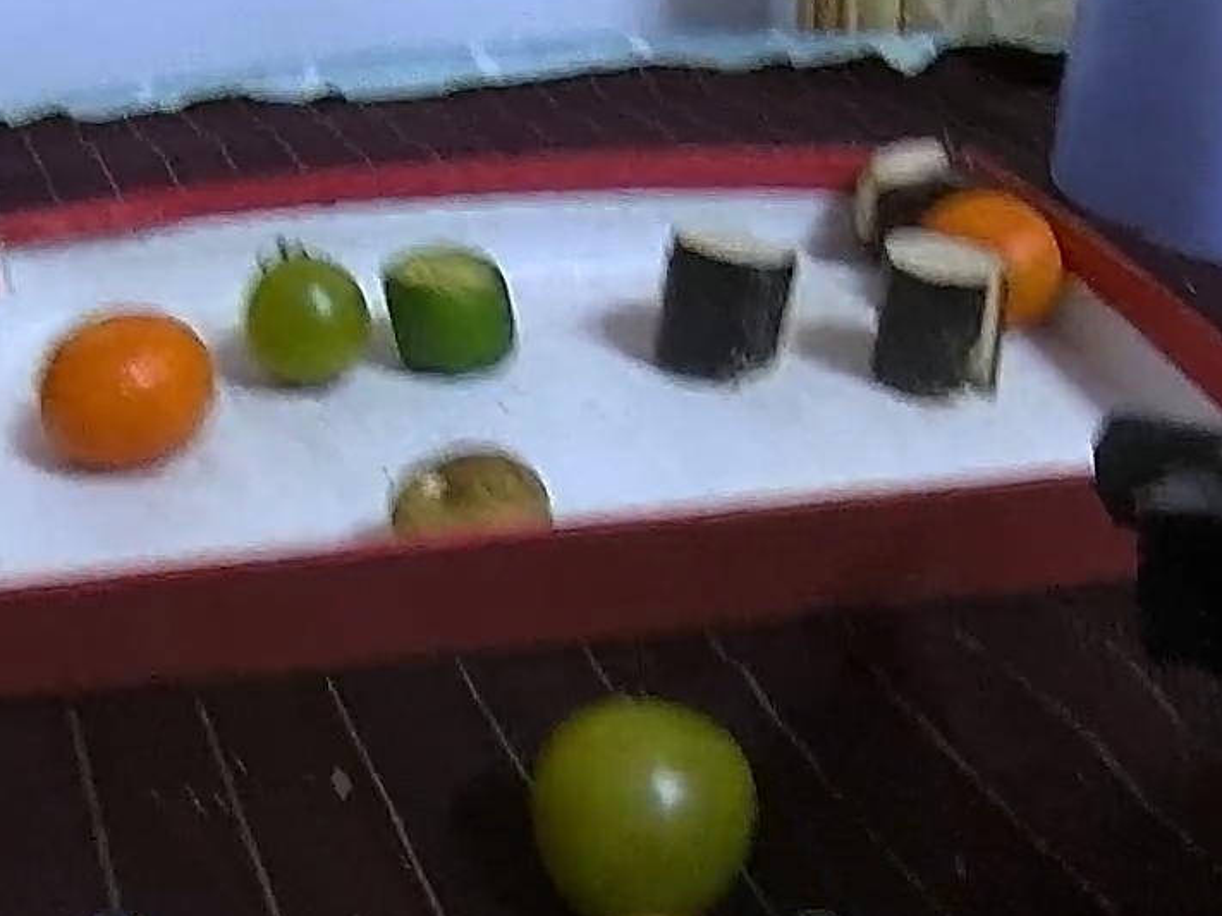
If the frame stays fixed, which way must the picture move to put the green tomato at (308, 318) in the centre, right or left?
Answer: right
If the image is revealed gradually from the bottom up, which of the green fruit at (641, 805) or the yellowish fruit at (471, 494) appears first?
Answer: the green fruit
After mirroring the image top-to-bottom, is the red tray at (308, 610) on the right or left side?
Answer: left
If the robot shifts sideways to the camera's left, does it go toward or away from the red tray at (308, 610)?
Answer: toward
